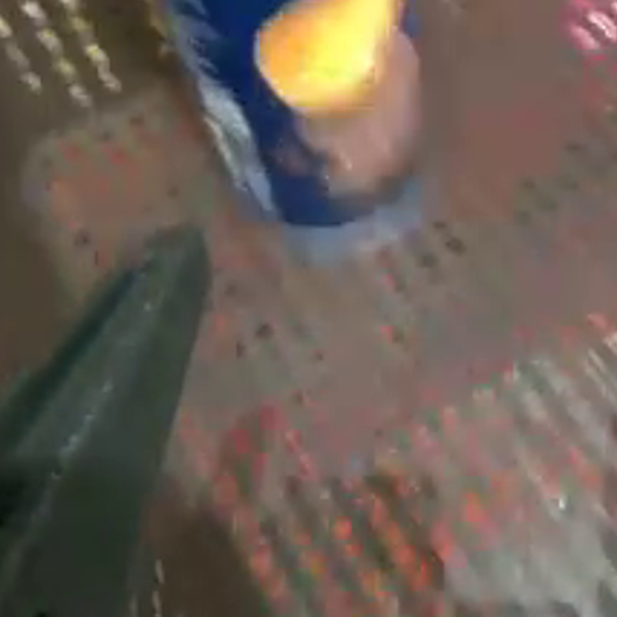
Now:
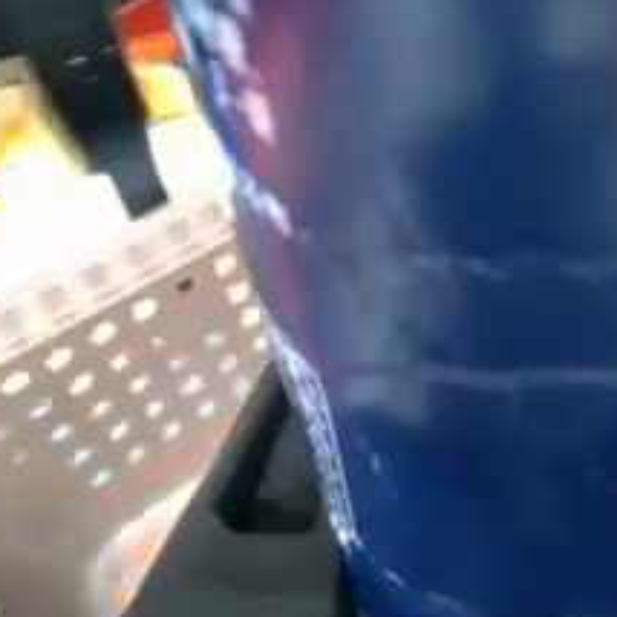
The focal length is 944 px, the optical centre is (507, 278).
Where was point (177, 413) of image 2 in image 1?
[98, 38]
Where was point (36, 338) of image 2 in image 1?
out of view
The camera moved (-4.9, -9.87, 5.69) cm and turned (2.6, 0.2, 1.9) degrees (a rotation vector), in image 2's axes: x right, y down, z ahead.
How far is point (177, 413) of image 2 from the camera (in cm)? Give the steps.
Same point in image 1: (98, 38)
Lens distortion: small
Corrected for the turn = (98, 38) rotated by (-2.6, -0.2, -1.9) degrees = (91, 96)
Parallax in y = 96 − 413 = -317 px
Pixels from centre = 96 − 278 = -182 px
Depth = (focal length × move down − pixels from centre × move ahead) / parallax = (944 × (-9.87) − (-182) × 5.69) / (-317) = (-9317.28 − (-1035.58)) / (-317) = -8281.7 / (-317) = 26.1 cm
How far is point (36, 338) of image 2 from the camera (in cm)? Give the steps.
Same point in image 1: out of view, so can't triangulate
Estimated depth ≈ 21.9 cm
